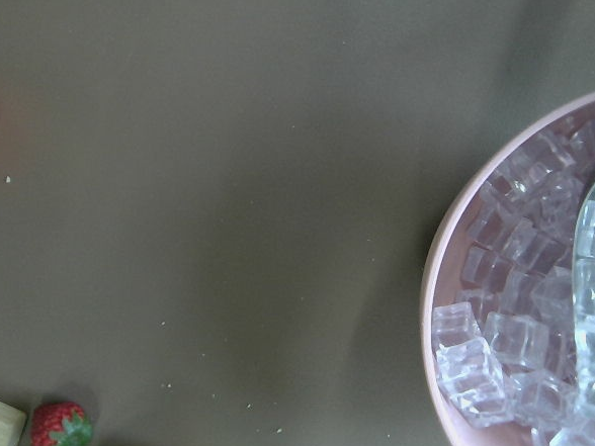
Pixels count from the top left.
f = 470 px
how far away is the point at (180, 79) from the camera in this shot
Tell me briefly.
Somewhere near 28.4cm.

Could you estimate how far the point at (48, 364) is from the camera? Tell me briefly.
About 29.7cm.

Compute the depth of the point at (72, 16) in camera coordinates. Answer in a sentence.
It's about 28.5cm away.

Compute the depth of the point at (452, 94) in camera coordinates. Answer in a sentence.
The point at (452, 94) sits about 27.7cm away.

How far from the camera would you say the point at (48, 61) is? Answer in a sentence.
The point at (48, 61) sits about 28.7cm away.

Give me the depth of the point at (495, 117). Tell me briefly.
27.6cm.

If I'm looking through this camera, how far away is the point at (454, 272)? Tell me briefly.
Close to 26.2cm.

